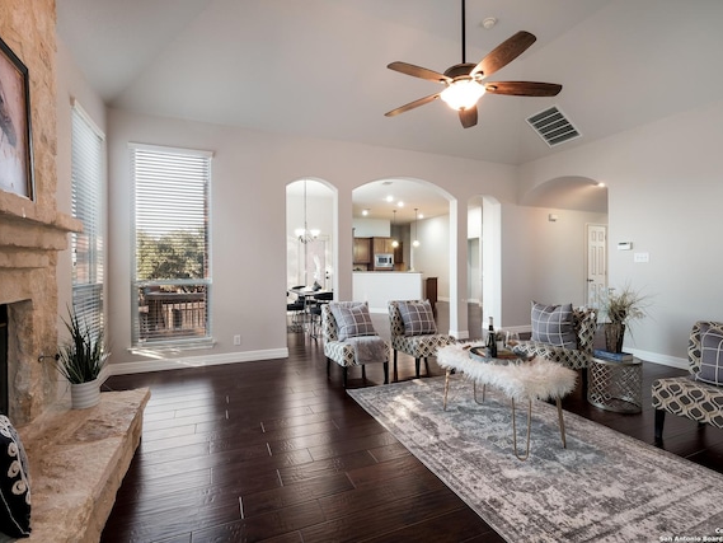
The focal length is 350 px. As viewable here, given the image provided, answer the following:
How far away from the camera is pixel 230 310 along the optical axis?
4.83 m

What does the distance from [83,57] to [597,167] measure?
6.71m

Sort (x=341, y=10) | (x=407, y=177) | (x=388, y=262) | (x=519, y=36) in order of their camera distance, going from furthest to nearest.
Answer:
(x=388, y=262), (x=407, y=177), (x=341, y=10), (x=519, y=36)

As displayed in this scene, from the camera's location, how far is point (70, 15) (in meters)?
2.86

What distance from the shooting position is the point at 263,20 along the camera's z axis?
367cm

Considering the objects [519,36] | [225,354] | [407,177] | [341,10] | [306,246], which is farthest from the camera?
[306,246]

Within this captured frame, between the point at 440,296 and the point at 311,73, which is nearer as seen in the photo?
the point at 311,73

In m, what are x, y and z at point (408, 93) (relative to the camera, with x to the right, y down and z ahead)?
(0.65, -2.46, 4.88)

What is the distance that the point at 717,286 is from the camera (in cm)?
425

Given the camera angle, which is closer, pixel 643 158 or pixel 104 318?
pixel 104 318

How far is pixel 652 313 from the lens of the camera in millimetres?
4868

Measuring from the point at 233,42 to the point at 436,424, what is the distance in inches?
170

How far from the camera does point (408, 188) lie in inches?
329

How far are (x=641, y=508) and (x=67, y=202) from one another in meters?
4.69

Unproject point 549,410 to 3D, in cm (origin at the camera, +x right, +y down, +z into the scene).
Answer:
(172, 127, 324)

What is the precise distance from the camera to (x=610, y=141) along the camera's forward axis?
17.5 ft

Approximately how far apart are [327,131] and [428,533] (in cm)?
488

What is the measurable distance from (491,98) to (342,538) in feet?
18.5

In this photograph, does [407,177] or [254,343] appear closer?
[254,343]

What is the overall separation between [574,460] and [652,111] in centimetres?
475

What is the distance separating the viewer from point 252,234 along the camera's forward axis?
4909mm

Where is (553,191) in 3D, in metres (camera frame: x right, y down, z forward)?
(3.69, -1.54, 6.79)

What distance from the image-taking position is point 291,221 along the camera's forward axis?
9.77 metres
